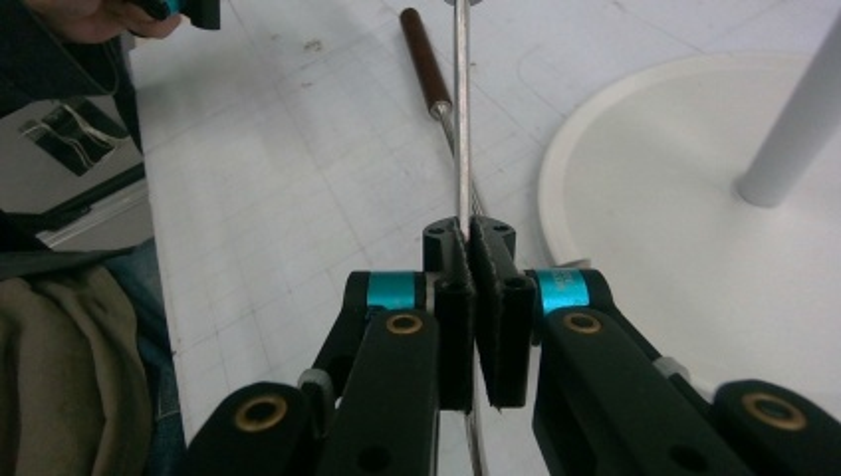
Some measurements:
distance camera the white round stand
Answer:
0.220 meters.
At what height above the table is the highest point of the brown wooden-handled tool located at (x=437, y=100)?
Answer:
0.016 meters.
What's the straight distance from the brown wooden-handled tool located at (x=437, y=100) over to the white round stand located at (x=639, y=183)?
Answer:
0.135 meters.
